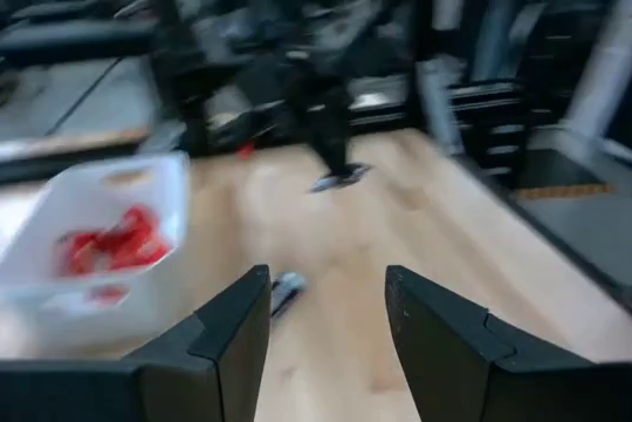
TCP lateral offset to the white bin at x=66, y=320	Left: 19 cm
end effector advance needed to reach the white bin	15 cm
